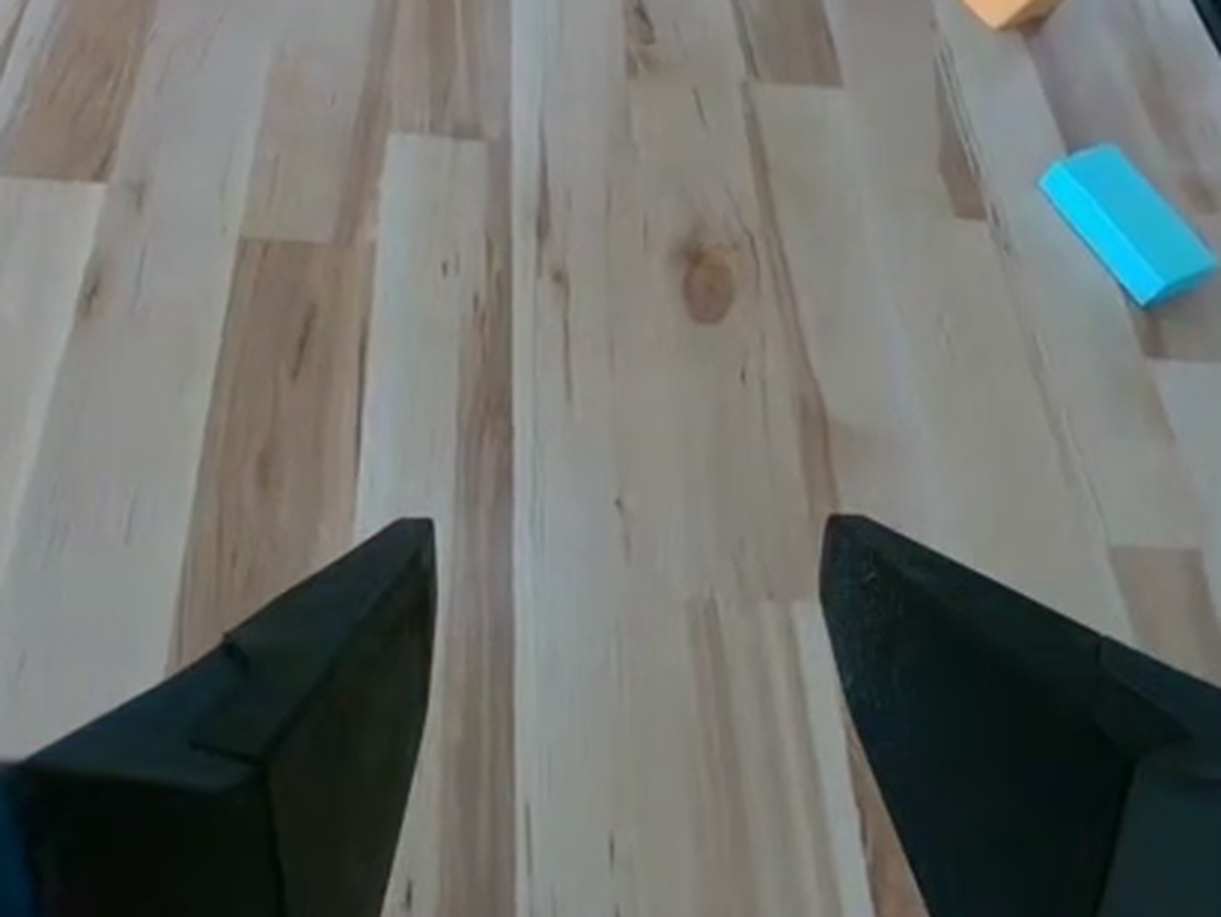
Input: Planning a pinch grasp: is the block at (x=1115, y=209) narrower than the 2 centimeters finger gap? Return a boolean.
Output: False
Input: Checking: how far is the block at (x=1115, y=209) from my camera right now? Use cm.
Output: 34.9
